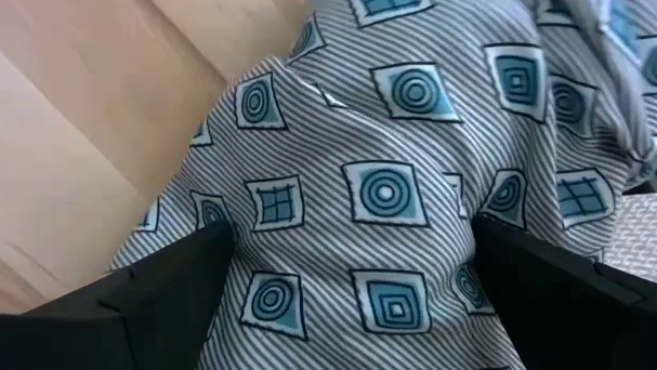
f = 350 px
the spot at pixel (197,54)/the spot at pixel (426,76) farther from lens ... The spot at pixel (197,54).
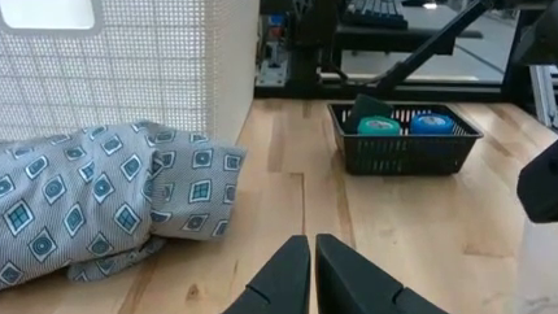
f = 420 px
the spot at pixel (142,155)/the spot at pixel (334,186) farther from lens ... The spot at pixel (334,186).
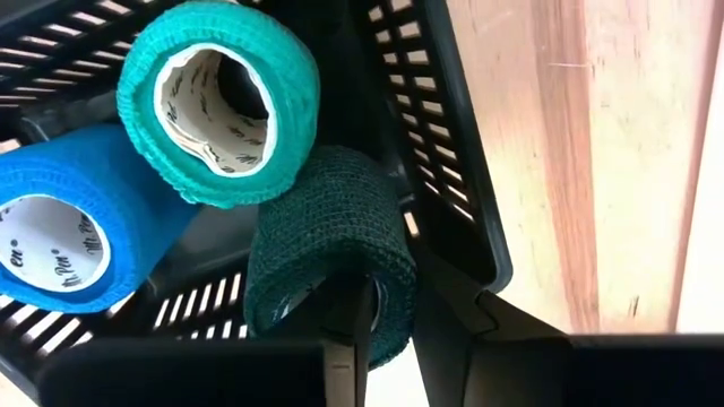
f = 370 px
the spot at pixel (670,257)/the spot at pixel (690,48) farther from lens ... The spot at pixel (670,257).
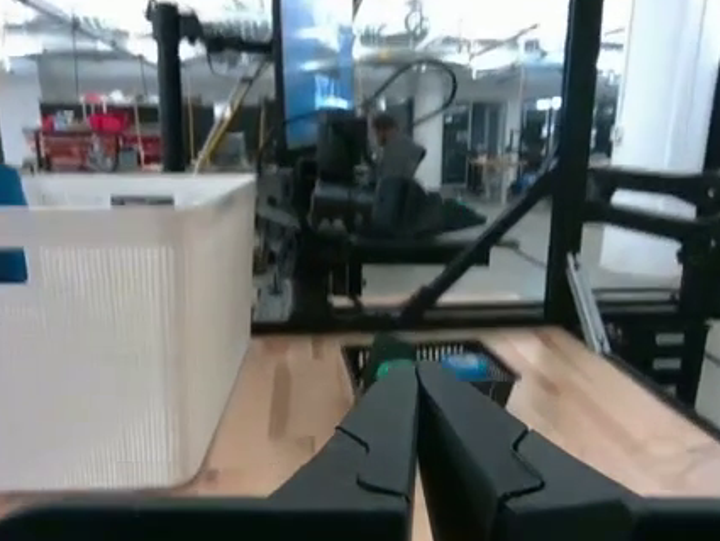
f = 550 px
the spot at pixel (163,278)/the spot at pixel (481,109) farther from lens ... The spot at pixel (481,109).
